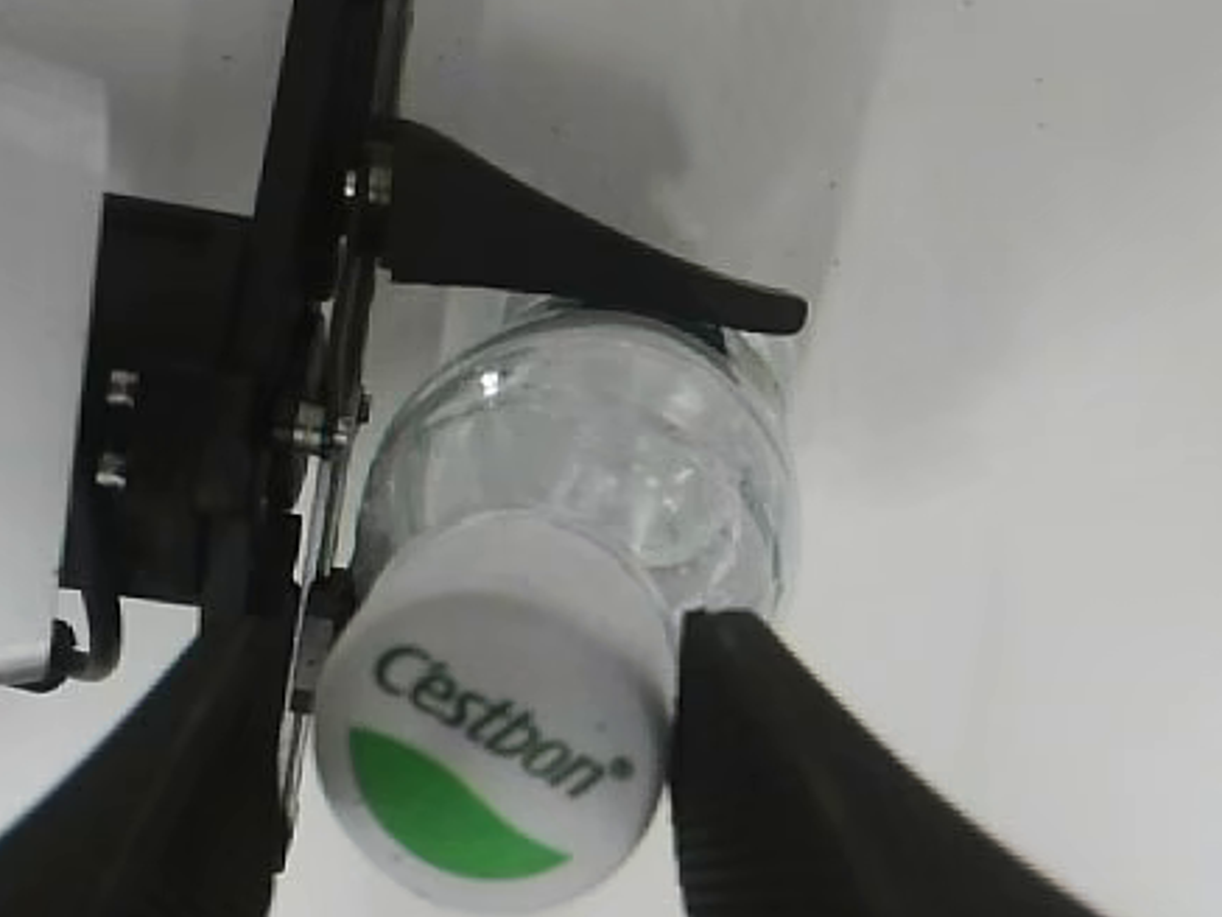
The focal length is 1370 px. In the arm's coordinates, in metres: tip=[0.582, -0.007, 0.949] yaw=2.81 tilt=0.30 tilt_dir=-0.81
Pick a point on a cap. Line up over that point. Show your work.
Cap: pixel (490, 750)
Going straight down, the gripper lands at: (477, 716)
Gap right in the image ≈ 0.003 m
Gap up in the image ≈ 0.002 m
Image right, in the arm's axes = (cos(yaw), sin(yaw)) = (cos(2.81), sin(2.81)) = (-0.946, 0.326)
Image up, in the arm's axes = (-sin(yaw), cos(yaw)) = (-0.326, -0.946)
Move = gap right × image right + gap up × image up = 0.003 × (-0.946, 0.326) + 0.002 × (-0.326, -0.946) = (-0.003, -0.001) m
Goal = tip + move = (0.582, -0.007) + (-0.003, -0.001) = (0.579, -0.008) m
Distance to move = √((-0.003)² + (-0.001)²) = 0.003 m
Lined up before moving (within 0.02 m)? 0.003 < 0.02, so yes
